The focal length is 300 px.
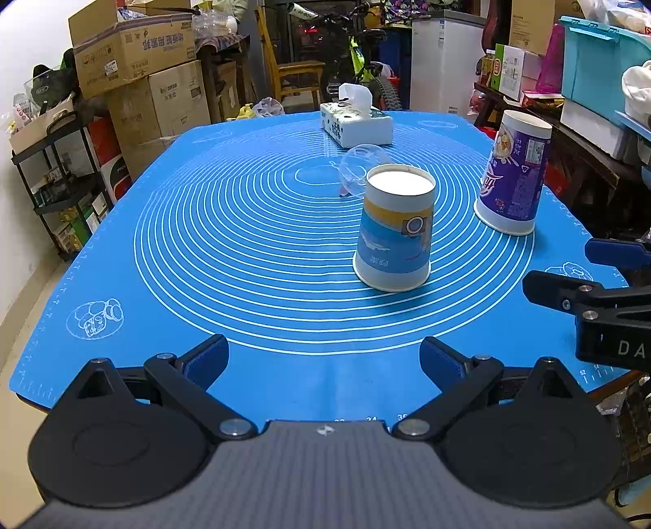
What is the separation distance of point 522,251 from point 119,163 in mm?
1315

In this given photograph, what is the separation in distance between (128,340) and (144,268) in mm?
89

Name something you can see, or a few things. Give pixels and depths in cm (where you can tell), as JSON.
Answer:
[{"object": "white tissue box", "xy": [356, 124], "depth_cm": 42.7}, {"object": "tall purple cup", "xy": [513, 179], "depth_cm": 25.1}, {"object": "black shelf", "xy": [61, 183]}, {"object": "clear glass", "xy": [358, 171]}, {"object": "blue mat", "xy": [204, 244], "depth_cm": 29.1}]

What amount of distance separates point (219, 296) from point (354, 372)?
0.126 metres

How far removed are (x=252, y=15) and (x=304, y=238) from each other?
208.4 cm

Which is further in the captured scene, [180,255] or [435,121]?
[435,121]

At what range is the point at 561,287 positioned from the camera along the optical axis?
117mm

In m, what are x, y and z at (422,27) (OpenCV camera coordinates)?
(0.554, -1.378, 1.276)

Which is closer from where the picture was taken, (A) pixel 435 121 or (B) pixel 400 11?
(A) pixel 435 121

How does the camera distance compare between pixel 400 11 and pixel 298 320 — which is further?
pixel 400 11

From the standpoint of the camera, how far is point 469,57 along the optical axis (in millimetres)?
1083

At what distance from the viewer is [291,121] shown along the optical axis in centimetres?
57.9

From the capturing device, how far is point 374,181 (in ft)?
0.654

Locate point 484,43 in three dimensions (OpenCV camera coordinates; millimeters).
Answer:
(705, -1001, 942)

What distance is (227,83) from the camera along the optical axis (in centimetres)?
139.6

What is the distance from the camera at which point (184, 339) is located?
0.689 feet

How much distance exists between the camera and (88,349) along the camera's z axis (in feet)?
0.647

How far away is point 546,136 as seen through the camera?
21.2cm
